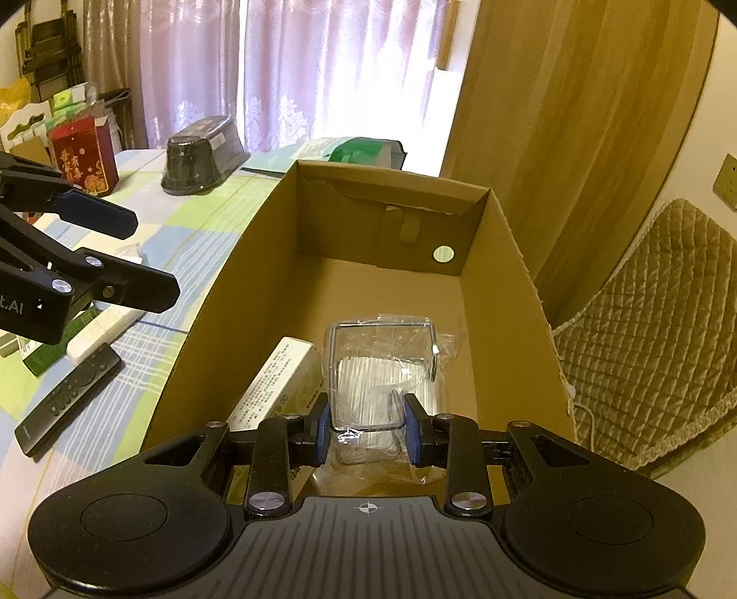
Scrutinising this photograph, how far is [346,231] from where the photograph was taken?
387mm

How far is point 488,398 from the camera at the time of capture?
0.922ft

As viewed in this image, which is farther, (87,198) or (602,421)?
(602,421)

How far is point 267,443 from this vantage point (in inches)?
3.17

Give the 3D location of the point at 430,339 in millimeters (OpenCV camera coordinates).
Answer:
(28, 9, 154)

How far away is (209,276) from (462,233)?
302 mm

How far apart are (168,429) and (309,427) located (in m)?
0.093

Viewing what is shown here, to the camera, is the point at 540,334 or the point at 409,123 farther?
the point at 409,123

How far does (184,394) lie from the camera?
0.164m

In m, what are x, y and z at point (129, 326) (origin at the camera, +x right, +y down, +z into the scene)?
(-0.265, 0.008, 0.316)

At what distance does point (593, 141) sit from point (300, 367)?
0.675 m

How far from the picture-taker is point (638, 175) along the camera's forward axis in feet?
1.692

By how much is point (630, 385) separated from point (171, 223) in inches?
32.41

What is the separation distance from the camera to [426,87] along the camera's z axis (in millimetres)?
1113

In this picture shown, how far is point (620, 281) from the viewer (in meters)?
0.579

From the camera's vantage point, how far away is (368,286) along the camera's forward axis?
394 millimetres

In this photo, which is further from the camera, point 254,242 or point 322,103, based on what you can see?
point 322,103

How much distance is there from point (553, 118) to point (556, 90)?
58mm

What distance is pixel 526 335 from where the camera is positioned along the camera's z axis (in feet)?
0.735

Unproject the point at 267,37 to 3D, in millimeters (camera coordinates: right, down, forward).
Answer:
(-418, -1172, 1033)

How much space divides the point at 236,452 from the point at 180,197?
1.820 feet

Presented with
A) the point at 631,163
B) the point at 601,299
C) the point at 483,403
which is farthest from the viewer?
the point at 601,299

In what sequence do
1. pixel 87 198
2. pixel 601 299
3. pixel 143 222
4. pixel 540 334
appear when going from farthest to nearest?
pixel 601 299, pixel 143 222, pixel 540 334, pixel 87 198
